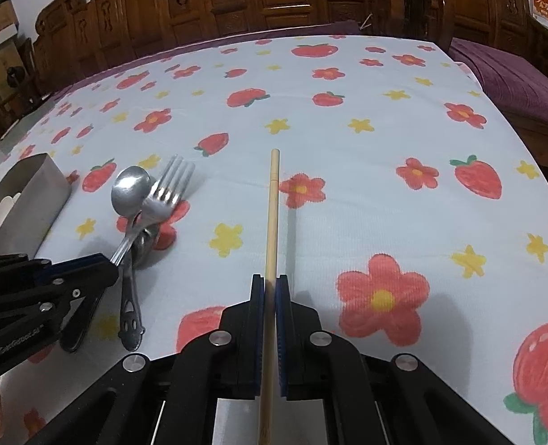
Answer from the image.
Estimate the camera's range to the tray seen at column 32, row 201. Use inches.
7.9 inches

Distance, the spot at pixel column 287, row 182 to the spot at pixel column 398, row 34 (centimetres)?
54.1 centimetres

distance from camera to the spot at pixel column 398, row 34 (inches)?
18.4 inches

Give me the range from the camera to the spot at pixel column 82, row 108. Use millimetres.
461 millimetres

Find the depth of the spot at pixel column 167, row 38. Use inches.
40.7 inches

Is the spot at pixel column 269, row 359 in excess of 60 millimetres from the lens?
yes

